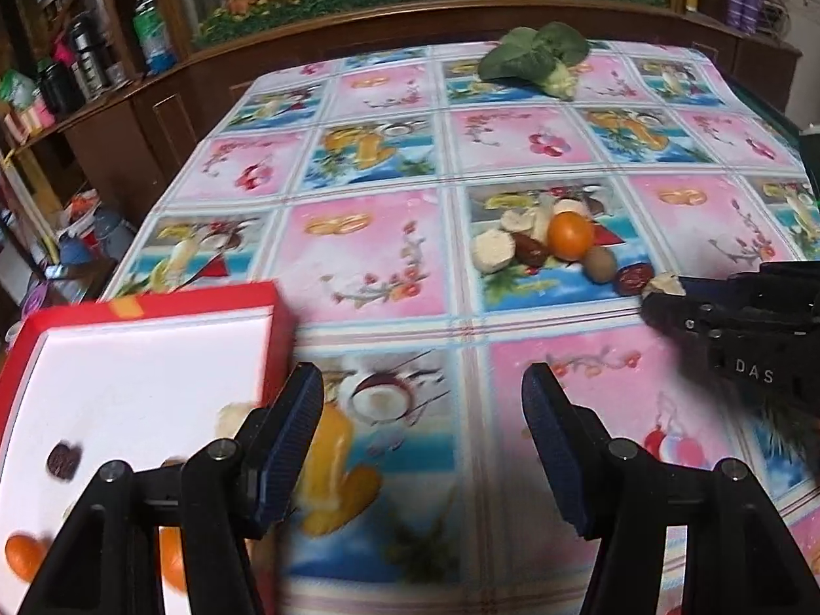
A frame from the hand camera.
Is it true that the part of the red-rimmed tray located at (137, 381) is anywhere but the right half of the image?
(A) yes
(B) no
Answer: A
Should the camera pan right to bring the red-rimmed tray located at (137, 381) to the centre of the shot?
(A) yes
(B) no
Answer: B
